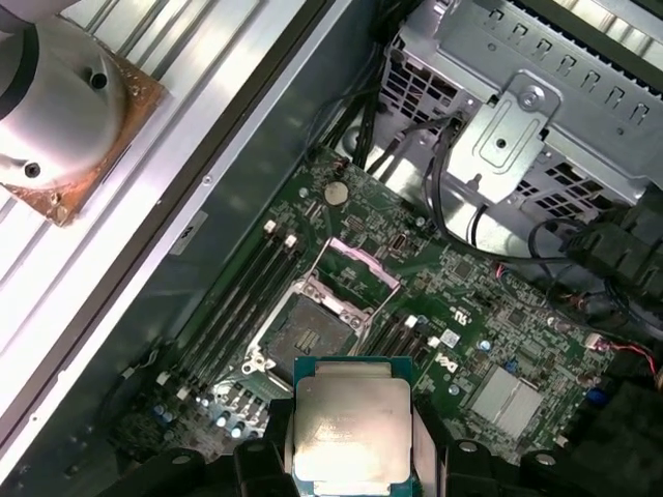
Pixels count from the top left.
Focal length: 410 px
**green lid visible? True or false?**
False.

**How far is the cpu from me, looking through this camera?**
14.9 centimetres.

